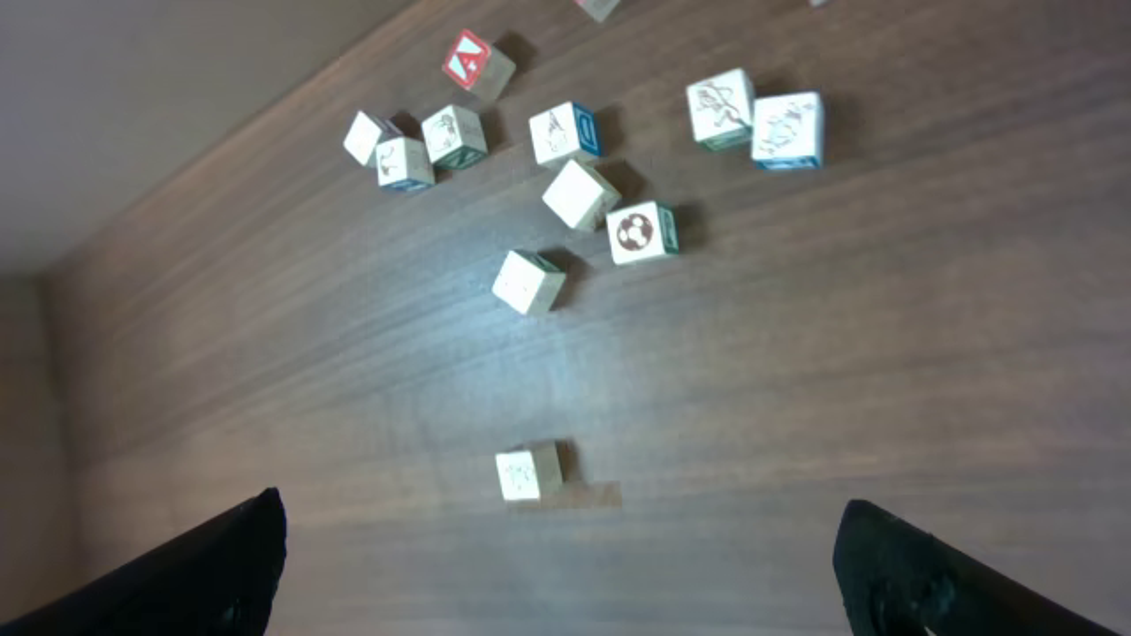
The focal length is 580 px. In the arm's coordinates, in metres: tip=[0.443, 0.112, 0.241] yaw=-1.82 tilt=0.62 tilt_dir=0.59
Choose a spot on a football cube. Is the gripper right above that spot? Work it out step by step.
Football cube: at (642, 223)
Where the gripper would land: (777, 369)
Gap right in the image ≈ -0.068 m
Gap up in the image ≈ 0.081 m
Image right, in the arm's axes = (cos(yaw), sin(yaw)) = (cos(-1.82), sin(-1.82)) = (-0.247, -0.969)
Image up, in the arm's axes = (-sin(yaw), cos(yaw)) = (0.969, -0.247)
Move = gap right * image right + gap up * image up = -0.068 * (-0.247, -0.969) + 0.081 * (0.969, -0.247) = (0.095, 0.046) m
Target = tip + move = (0.443, 0.112) + (0.095, 0.046) = (0.538, 0.158) m
Length of the move = sqrt(0.095^2 + 0.046^2) = 0.106 m
Lined up (within 0.02 m)? 0.106 >= 0.02, so no
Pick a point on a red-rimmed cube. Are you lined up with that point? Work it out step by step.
Red-rimmed cube: at (481, 69)
Where the gripper would land: (777, 369)
Gap right in the image ≈ -0.177 m
Gap up in the image ≈ 0.186 m
Image right, in the arm's axes = (cos(yaw), sin(yaw)) = (cos(-1.82), sin(-1.82)) = (-0.247, -0.969)
Image up, in the arm's axes = (-sin(yaw), cos(yaw)) = (0.969, -0.247)
Move = gap right * image right + gap up * image up = -0.177 * (-0.247, -0.969) + 0.186 * (0.969, -0.247) = (0.224, 0.126) m
Target = tip + move = (0.443, 0.112) + (0.224, 0.126) = (0.667, 0.238) m
Length of the move = sqrt(0.224^2 + 0.126^2) = 0.257 m
Lined up (within 0.02 m)? 0.257 >= 0.02, so no
